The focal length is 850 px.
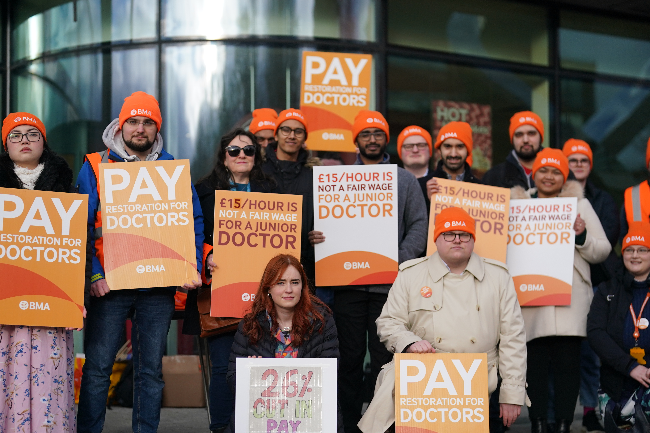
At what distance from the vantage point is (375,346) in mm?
5688

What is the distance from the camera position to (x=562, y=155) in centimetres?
627

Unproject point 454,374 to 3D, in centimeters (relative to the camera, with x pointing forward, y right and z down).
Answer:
(484, 74, 91)

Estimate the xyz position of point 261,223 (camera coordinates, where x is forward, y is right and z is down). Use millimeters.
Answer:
(5352, -400, 44)

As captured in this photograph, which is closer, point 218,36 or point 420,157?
point 420,157

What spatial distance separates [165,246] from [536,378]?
9.28 ft

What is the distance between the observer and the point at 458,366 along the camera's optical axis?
4.84 m

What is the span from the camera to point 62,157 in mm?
4820

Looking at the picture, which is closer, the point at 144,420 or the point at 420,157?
the point at 144,420

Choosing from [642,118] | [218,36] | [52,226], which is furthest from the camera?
[642,118]

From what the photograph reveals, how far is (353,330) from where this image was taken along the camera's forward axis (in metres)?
5.71

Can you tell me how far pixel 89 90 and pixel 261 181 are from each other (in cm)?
516

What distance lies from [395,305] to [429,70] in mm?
5889

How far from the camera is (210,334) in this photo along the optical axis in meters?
5.33

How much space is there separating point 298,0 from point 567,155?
4084 millimetres

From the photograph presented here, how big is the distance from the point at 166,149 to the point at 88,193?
4640mm

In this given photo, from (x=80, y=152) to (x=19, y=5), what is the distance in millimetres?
2120

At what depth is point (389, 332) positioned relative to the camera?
5.23 metres

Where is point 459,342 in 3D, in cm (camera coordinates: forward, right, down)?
(524, 83, 78)

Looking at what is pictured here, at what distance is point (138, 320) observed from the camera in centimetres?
505

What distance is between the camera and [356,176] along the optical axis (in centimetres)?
579

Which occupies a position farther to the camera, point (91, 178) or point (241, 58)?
point (241, 58)

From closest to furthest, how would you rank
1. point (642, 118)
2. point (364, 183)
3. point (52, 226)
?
point (52, 226)
point (364, 183)
point (642, 118)
